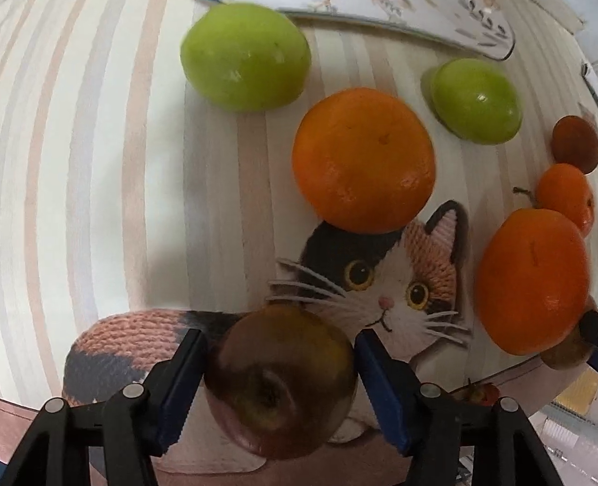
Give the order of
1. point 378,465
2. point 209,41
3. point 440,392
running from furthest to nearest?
point 378,465 → point 209,41 → point 440,392

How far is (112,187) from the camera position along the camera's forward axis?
125mm

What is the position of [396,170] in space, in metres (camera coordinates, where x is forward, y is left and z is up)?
(0.099, -0.036, 0.026)

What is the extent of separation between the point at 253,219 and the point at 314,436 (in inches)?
3.87

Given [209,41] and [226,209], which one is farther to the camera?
[226,209]

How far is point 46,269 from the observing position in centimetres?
11.6

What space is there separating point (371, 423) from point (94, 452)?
0.176m

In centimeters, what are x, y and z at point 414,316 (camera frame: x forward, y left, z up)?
(14.6, -6.4, -4.0)

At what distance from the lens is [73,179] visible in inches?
4.74

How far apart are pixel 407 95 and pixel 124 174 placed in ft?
0.551

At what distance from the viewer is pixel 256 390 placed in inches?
3.37

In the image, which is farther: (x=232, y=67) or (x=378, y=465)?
(x=378, y=465)

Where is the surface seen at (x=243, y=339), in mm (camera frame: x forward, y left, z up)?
(95, 19, -34)

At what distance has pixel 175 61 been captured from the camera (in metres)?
0.132

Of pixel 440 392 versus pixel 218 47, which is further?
pixel 218 47

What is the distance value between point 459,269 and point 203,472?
0.194m

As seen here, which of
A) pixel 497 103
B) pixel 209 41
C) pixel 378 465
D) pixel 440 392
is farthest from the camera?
pixel 378 465

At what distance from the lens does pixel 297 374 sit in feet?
0.284

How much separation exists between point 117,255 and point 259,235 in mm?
73

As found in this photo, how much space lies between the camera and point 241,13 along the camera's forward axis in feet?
0.305

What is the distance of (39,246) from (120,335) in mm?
73

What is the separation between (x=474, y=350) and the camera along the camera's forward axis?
15.3cm

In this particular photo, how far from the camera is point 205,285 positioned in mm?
131
